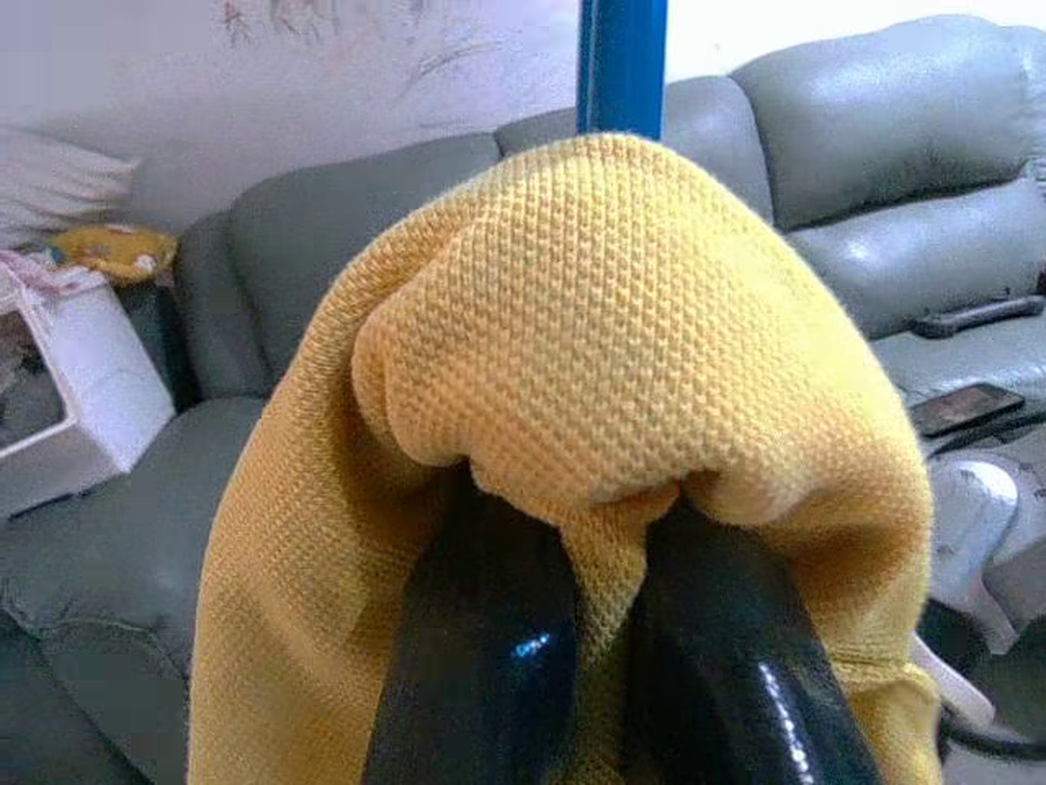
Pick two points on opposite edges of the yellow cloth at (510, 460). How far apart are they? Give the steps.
Real size ~ 7.6 cm
Edge pixels: (241, 460), (919, 460)
Size in pixels = 919 - 241 = 678 px
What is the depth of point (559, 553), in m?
0.063
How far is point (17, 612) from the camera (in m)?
0.783
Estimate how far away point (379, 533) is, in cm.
7.2
